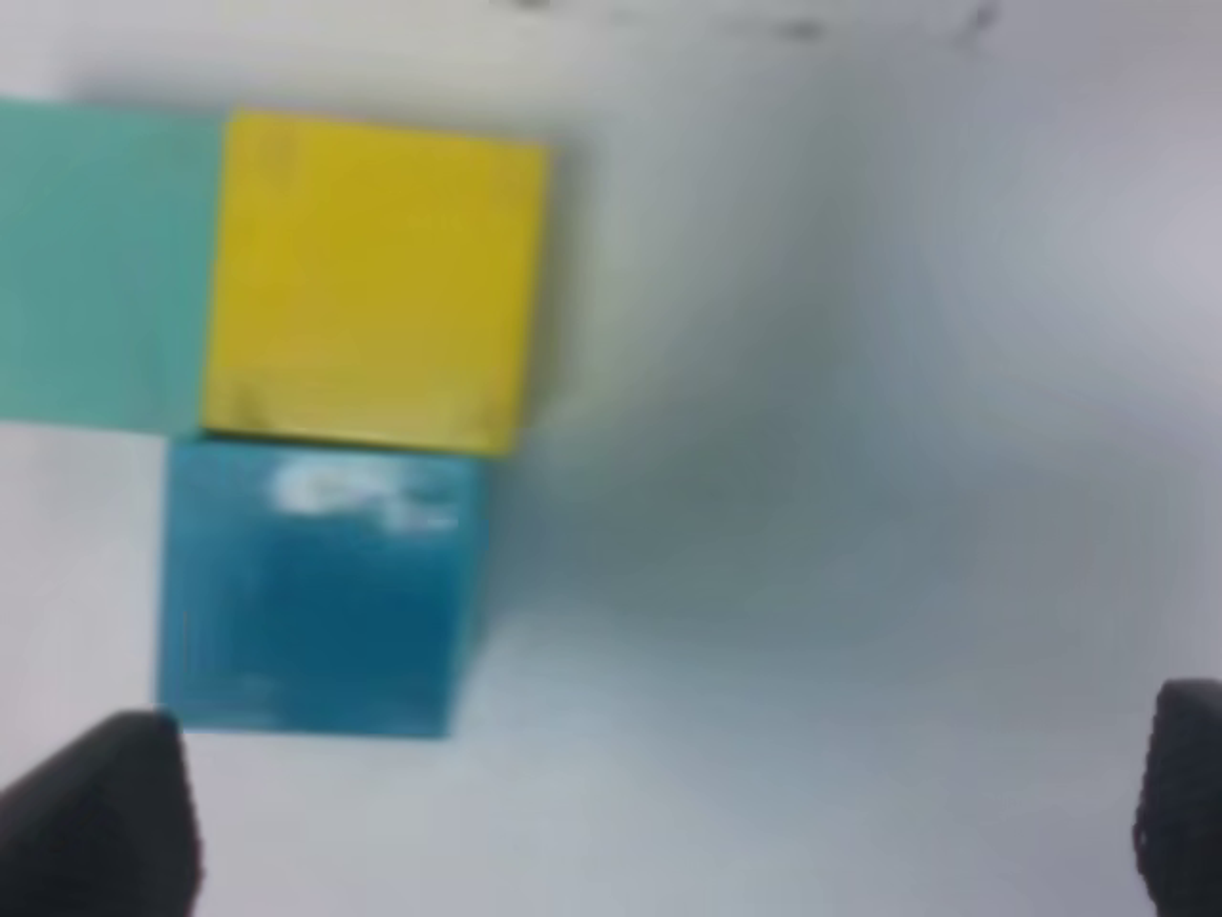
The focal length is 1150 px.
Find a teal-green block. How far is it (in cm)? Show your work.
Position in the image: (107, 190)
Edges: (88, 425), (112, 109)
Span in pixels = √((112 − 88)² + (425 − 109)²) = 317 px
Real span ≈ 4.0 cm
Distance = focal length × real span / span in pixels = 1150 × 4.0 / 317 = 14.5 cm
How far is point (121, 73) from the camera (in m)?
0.18
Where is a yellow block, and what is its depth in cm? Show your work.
Position in the image: (375, 266)
Edges: (217, 270), (531, 297)
Span in pixels = √((531 − 217)² + (297 − 270)²) = 315 px
Real span ≈ 4.0 cm
Distance = focal length × real span / span in pixels = 1150 × 4.0 / 315 = 14.6 cm
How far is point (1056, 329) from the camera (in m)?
0.18
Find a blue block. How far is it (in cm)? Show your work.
Position in the image: (260, 554)
Edges: (166, 582), (471, 600)
Span in pixels = √((471 − 166)² + (600 − 582)²) = 306 px
Real span ≈ 3.9 cm
Distance = focal length × real span / span in pixels = 1150 × 3.9 / 306 = 14.7 cm
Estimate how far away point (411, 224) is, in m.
0.15
